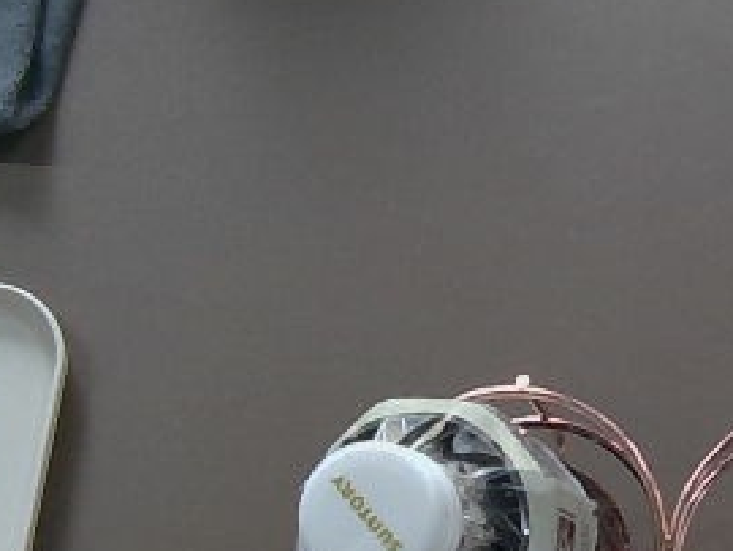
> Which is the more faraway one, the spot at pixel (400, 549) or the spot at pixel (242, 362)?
the spot at pixel (242, 362)
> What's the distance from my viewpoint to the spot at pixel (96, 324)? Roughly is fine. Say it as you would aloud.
fifty-four centimetres
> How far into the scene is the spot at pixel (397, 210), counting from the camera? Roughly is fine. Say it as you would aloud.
fifty-four centimetres
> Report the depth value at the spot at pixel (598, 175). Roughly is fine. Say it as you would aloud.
fifty-four centimetres
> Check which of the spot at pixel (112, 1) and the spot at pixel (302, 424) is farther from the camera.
the spot at pixel (112, 1)
